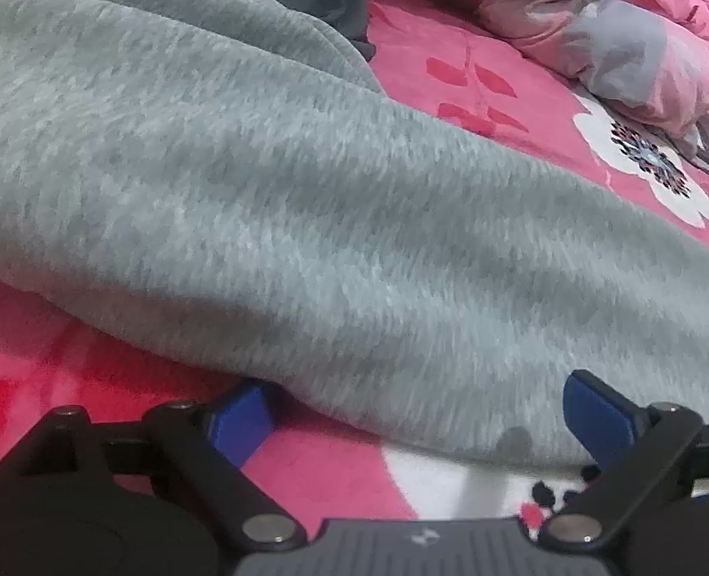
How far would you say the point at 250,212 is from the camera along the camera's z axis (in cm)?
13.6

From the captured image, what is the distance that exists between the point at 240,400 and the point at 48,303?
0.07 metres

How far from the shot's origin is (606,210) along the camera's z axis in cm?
21.5

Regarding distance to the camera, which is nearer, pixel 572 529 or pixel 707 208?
pixel 572 529

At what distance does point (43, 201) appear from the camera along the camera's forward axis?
0.10 m

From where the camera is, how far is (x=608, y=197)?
216 millimetres

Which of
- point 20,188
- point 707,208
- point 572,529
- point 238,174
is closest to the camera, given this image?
point 572,529

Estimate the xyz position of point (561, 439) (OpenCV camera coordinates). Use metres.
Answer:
(0.073, 0.056, 0.169)

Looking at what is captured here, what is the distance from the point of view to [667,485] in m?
0.07

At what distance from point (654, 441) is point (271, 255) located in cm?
10.0

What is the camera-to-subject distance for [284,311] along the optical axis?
0.431 feet

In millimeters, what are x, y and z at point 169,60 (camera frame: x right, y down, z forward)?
(-57, -66, 136)

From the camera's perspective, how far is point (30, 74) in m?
0.12

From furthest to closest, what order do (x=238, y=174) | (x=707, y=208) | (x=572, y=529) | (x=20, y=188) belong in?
(x=707, y=208) > (x=238, y=174) > (x=20, y=188) > (x=572, y=529)

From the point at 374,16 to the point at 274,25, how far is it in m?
0.29

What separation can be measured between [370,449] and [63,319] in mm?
102

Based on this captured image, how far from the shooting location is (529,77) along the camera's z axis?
50.6cm

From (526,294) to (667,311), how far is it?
0.283 ft

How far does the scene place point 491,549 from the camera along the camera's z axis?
0.192 feet

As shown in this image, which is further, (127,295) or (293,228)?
(293,228)

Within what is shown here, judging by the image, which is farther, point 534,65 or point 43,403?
point 534,65

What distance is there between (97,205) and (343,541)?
0.297 feet

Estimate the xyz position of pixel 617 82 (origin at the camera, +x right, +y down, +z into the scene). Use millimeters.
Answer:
(310, -246, 523)
